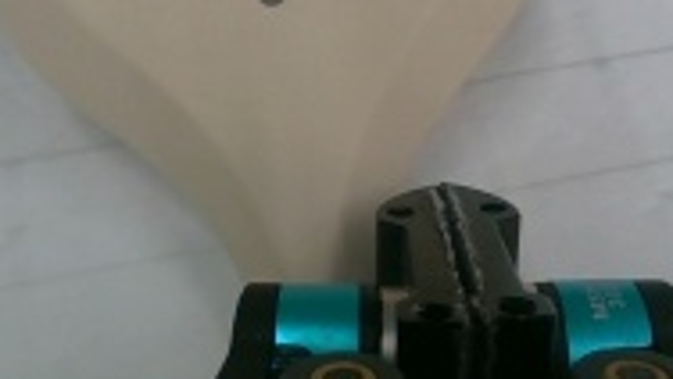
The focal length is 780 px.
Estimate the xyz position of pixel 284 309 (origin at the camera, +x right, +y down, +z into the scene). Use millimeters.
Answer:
(-5, 12, 76)

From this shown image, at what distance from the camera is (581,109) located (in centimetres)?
12.3

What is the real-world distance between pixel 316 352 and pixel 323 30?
0.04m

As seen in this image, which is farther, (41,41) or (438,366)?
(41,41)

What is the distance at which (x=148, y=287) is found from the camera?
0.11 meters

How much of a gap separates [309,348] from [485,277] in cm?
1.8

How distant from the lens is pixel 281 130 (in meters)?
0.09

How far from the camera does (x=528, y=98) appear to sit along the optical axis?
0.12 meters

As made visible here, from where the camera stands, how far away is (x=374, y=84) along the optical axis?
0.09 m

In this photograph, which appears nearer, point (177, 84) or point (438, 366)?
point (438, 366)

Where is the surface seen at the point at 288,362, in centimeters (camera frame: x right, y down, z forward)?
(-0.4, 1.6, 7.3)

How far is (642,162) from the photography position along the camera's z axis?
12.0 cm

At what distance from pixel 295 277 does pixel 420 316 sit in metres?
0.02

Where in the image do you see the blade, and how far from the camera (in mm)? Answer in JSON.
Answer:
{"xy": [263, 69], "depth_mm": 91}

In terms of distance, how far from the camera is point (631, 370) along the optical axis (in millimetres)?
66

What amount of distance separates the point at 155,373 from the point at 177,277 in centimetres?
1.4

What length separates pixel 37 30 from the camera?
92 millimetres

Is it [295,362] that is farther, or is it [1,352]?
[1,352]
